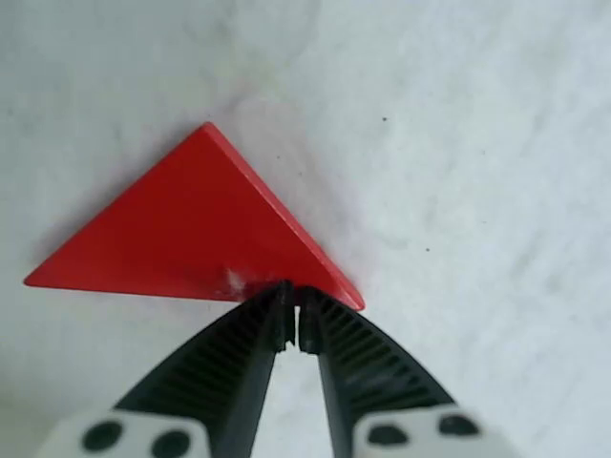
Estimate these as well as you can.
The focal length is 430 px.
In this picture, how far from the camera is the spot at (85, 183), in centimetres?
11.8 centimetres

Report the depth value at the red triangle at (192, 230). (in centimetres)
11.3 centimetres

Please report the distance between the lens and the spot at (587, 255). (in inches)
5.1 inches

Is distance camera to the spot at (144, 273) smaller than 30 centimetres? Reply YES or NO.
YES

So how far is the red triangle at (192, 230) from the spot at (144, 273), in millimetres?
19 millimetres

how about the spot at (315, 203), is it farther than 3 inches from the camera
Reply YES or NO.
YES

